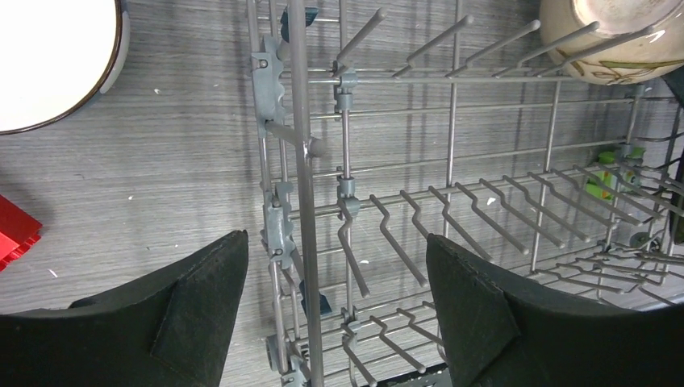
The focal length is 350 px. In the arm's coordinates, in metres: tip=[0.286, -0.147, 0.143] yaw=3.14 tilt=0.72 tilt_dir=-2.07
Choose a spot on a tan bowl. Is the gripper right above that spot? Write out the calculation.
Tan bowl: at (644, 58)
Going straight down, the gripper lands at: (275, 181)
Gap right in the image ≈ 0.220 m
Gap up in the image ≈ 0.084 m
Image right, in the arm's axes = (cos(yaw), sin(yaw)) = (cos(3.14), sin(3.14)) = (-1.000, 0.002)
Image up, in the arm's axes = (-sin(yaw), cos(yaw)) = (-0.002, -1.000)
Move = gap right × image right + gap up × image up = 0.220 × (-1.000, 0.002) + 0.084 × (-0.002, -1.000) = (-0.220, -0.084) m
Target = tip + move = (0.286, -0.147) + (-0.220, -0.084) = (0.066, -0.231) m
Length of the move = √((-0.220)² + (-0.084)²) = 0.235 m
Lined up (within 0.02 m)? 0.235 ≥ 0.02, so no
